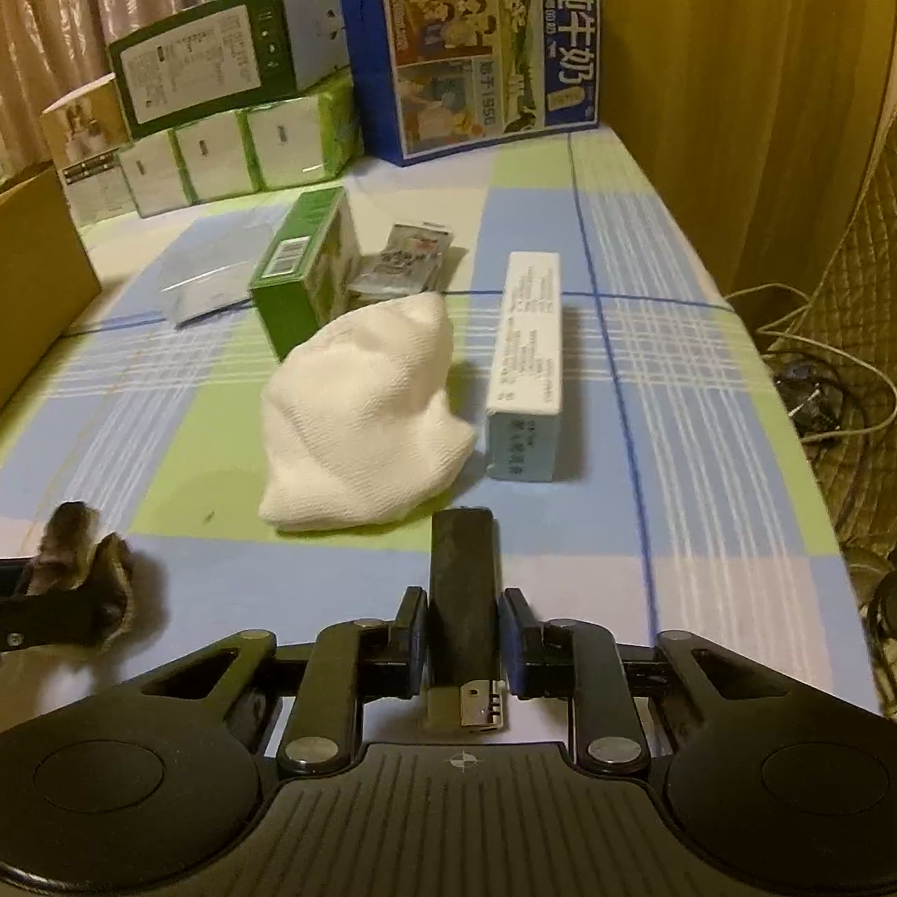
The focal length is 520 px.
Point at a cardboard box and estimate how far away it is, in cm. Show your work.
Position in the image: (526, 368)
Opposite edges: (491, 365), (561, 367)
Size in pixels = sqrt((561 - 491)**2 + (367 - 365)**2) = 70 px
Real size ~ 2.7 cm
Depth = focal length * real size / size in pixels = 520 * 2.7 / 70 = 20.1 cm
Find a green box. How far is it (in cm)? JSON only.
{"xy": [308, 265], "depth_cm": 23.2}
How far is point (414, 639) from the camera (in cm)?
10.7
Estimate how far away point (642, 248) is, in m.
0.33
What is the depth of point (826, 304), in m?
0.62
